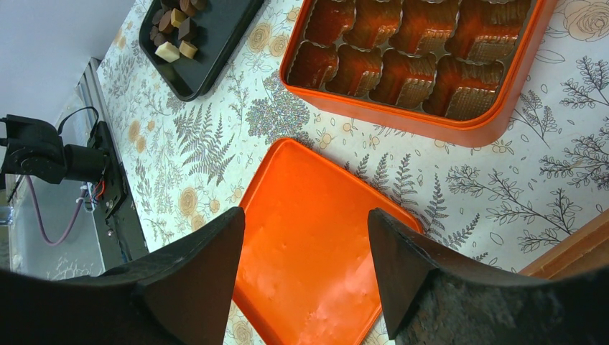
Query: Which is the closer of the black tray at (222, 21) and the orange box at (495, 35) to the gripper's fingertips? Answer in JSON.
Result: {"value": "orange box"}
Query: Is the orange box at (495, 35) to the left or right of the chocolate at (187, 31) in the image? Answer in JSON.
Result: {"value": "right"}
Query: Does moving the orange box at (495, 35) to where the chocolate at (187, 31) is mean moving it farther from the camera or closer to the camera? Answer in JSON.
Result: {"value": "farther"}
